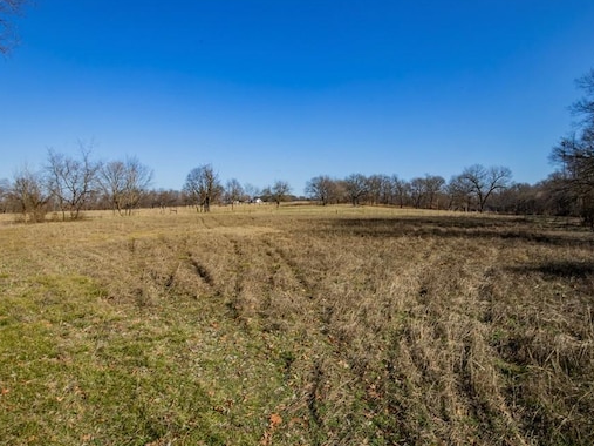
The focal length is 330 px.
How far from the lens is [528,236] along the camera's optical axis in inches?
902

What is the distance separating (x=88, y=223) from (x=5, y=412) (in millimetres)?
37158

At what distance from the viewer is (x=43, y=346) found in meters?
5.76

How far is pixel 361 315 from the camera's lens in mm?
7901

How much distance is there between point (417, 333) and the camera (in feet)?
22.0

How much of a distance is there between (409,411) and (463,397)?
0.87 meters

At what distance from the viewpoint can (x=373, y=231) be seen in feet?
83.5

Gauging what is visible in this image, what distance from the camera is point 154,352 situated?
19.5 feet

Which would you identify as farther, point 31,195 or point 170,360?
point 31,195

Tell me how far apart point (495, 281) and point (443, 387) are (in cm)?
704

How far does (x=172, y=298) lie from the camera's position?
30.2ft

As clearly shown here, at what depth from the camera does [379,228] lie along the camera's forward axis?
93.8 feet

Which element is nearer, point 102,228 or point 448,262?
point 448,262

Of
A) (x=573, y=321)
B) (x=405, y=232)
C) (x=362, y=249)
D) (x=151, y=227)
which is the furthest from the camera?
(x=151, y=227)

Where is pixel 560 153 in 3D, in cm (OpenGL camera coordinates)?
(2249, 601, -2986)

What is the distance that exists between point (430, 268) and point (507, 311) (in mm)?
4680

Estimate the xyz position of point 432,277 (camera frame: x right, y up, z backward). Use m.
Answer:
(4.40, -1.78, -11.15)

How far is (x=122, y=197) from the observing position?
2424 inches

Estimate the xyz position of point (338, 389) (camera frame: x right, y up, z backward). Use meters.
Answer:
(0.59, -2.47, -5.00)

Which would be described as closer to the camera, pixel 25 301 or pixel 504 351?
pixel 504 351

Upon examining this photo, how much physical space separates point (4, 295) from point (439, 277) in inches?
509

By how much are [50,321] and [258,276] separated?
20.1ft

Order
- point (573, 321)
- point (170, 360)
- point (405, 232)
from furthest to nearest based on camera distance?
point (405, 232)
point (573, 321)
point (170, 360)
